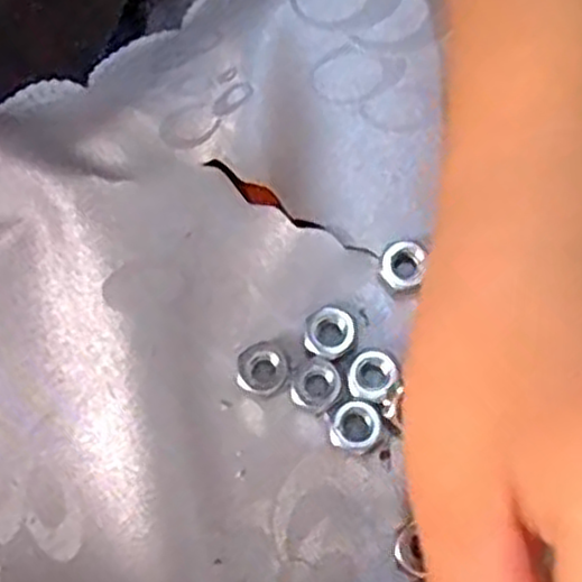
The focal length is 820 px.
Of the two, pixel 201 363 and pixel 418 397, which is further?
pixel 201 363

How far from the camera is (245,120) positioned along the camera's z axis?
0.226 meters

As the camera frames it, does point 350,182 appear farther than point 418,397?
Yes

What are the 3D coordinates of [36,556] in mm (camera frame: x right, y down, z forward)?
(-64, 67, 205)

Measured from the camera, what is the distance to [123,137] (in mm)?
232

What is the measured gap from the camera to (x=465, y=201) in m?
0.153

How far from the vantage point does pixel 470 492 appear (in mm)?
136

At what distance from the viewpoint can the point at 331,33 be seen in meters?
0.235

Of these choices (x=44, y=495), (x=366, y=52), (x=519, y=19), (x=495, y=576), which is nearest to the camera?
(x=495, y=576)

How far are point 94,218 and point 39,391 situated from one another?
0.048 metres

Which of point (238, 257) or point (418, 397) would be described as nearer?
point (418, 397)

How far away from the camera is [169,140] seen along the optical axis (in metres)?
0.228

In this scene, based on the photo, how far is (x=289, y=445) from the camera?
0.207 m

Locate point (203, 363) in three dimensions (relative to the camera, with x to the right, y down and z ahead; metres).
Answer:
(-0.023, 0.019, 0.213)

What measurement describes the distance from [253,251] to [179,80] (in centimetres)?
5.7

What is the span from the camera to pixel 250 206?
222 mm

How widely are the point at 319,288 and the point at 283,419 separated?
0.036m

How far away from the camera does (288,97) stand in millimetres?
227

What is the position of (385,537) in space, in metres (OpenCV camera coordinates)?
(0.023, 0.061, 0.198)

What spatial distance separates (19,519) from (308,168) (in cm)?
11.8

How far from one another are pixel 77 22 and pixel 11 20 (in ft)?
0.127

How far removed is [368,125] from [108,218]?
0.246 ft

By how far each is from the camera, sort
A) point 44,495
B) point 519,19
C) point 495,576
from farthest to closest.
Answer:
point 44,495 → point 519,19 → point 495,576
